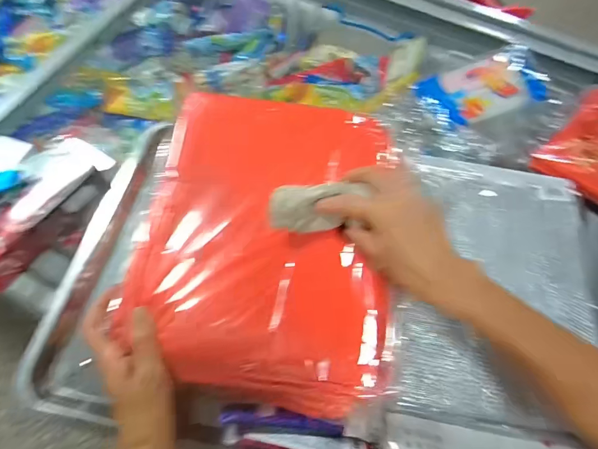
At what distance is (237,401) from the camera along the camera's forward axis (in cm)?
34.8

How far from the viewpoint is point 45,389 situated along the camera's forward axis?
0.365m

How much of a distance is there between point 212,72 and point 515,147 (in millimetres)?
521

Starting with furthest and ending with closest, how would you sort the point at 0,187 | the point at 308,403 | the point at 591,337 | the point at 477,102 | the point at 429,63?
the point at 429,63
the point at 477,102
the point at 0,187
the point at 591,337
the point at 308,403

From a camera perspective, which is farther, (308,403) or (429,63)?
(429,63)

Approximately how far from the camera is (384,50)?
0.707 meters

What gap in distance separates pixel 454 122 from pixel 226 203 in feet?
1.137

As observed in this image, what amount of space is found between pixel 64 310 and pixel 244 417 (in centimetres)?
23.3

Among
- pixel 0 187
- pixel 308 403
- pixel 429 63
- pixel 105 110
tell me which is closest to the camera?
pixel 308 403

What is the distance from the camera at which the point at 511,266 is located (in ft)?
1.416

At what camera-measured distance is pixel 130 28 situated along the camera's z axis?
0.656m

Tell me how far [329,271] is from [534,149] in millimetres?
393

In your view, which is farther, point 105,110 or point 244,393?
point 105,110

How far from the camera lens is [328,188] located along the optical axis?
0.362 metres

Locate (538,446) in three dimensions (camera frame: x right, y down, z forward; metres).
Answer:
(0.235, 0.217, 0.348)

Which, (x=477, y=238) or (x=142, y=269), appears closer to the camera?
(x=142, y=269)

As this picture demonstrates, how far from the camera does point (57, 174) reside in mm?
434

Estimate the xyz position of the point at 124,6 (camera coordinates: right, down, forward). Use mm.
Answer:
(-316, -396, 646)

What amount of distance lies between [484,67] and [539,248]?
0.311m

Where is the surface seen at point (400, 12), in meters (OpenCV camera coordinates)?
(0.208, -0.435, 0.729)

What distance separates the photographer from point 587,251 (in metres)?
0.427

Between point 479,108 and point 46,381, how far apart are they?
0.664 m

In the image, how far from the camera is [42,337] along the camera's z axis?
1.261 feet
